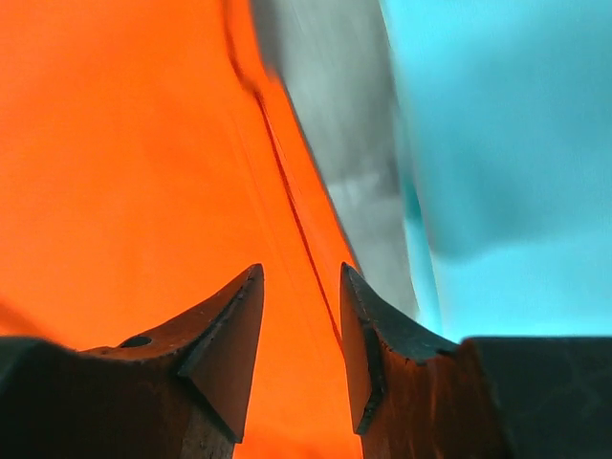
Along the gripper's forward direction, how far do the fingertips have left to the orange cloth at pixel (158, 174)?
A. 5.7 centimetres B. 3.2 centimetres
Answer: A. 5.7 centimetres
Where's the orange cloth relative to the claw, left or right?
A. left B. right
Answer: A. left
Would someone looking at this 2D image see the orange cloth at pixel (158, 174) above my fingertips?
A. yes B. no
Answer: A. yes
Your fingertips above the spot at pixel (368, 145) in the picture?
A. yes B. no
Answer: B. no
